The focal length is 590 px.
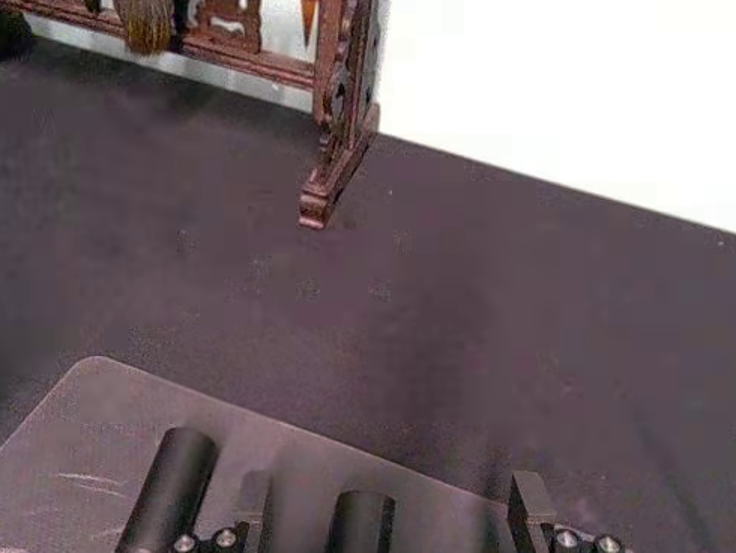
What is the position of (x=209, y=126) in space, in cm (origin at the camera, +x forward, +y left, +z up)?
(36.5, 9.7, 9.1)

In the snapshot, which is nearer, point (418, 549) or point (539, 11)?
point (418, 549)

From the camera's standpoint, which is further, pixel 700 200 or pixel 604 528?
pixel 700 200

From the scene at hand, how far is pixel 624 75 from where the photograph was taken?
1.014 feet

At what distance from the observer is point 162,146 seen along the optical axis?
0.346 metres

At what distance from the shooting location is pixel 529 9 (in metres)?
0.303

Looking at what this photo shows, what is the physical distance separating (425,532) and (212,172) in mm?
226

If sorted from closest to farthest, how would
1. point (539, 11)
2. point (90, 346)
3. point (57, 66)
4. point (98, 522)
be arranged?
point (98, 522) < point (90, 346) < point (539, 11) < point (57, 66)

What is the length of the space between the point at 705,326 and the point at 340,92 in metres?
0.213

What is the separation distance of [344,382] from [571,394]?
0.098 metres

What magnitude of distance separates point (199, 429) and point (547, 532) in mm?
133

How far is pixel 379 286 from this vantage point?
28.7 centimetres

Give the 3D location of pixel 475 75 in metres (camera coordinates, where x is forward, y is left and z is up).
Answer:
(0.335, -0.060, 0.112)

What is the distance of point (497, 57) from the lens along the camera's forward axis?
0.324 metres

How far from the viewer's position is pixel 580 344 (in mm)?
274

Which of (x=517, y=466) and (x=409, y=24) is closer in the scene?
(x=517, y=466)

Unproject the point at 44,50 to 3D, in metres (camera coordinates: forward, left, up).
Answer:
(0.404, 0.220, 0.153)

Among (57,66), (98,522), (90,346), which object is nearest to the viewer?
(98,522)

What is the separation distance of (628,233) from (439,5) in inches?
6.39

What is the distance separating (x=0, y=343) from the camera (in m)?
0.242

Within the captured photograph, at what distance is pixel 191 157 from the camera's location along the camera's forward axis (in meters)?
0.342

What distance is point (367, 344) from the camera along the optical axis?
0.261 meters

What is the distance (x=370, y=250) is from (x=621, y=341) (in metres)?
0.129
